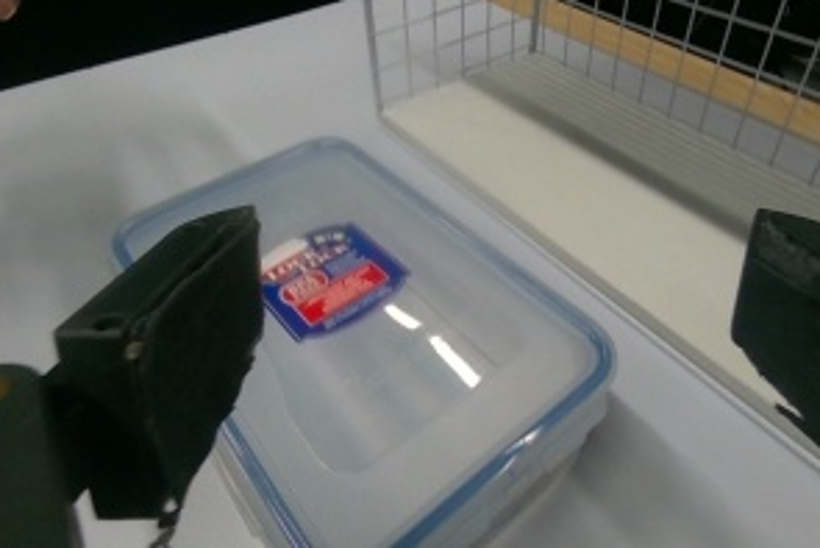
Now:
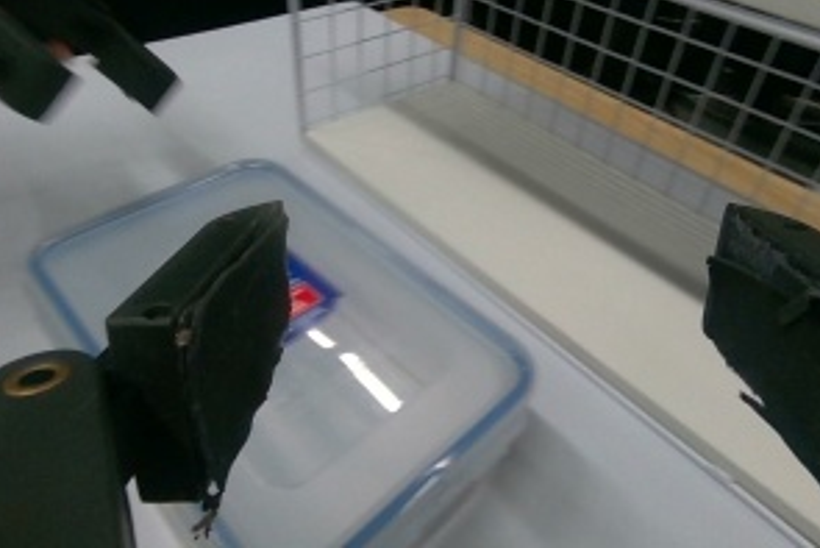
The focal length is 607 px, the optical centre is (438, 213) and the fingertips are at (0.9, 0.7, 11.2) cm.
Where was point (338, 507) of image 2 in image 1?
[402, 493]
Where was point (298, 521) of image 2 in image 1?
[360, 507]
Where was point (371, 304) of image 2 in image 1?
[442, 281]
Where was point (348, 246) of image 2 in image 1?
[418, 223]
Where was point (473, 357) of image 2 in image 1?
[549, 338]
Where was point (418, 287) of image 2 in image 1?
[491, 264]
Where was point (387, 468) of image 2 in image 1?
[458, 451]
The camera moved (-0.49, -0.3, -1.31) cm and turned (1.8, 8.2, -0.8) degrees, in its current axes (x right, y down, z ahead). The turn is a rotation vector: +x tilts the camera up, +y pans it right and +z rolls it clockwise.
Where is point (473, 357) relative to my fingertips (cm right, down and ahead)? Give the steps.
Same point in image 1: (549, 338)
Lens distortion: small, but there's too little parallax to triangulate reliably
Depth by eye ≈ 22.6 cm
Right of the camera = (x - centre x) × depth / focal length = (473 - 438) × 22.6 / 607 = 1.3 cm
Down from the camera = (y - centre y) × depth / focal length = (357 - 213) × 22.6 / 607 = 5.4 cm
Offset = (right, down, depth) - fingertips = (1.3, 5.4, 22.6) - (0.9, 0.7, 11.2) = (0.4, 4.7, 11.4) cm
Between the fingers? no
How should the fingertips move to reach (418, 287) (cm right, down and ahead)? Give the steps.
Same point in image 1: (491, 264)
Lens distortion: small, but there's too little parallax to triangulate reliably
Depth by eye ≈ 24.9 cm
Right of the camera = (x - centre x) × depth / focal length = (418 - 438) × 24.9 / 607 = -0.8 cm
Down from the camera = (y - centre y) × depth / focal length = (287 - 213) × 24.9 / 607 = 3.0 cm
Offset = (right, down, depth) - fingertips = (-0.8, 3.0, 24.9) - (0.9, 0.7, 11.2) = (-1.7, 2.3, 13.7) cm
Between the fingers? no
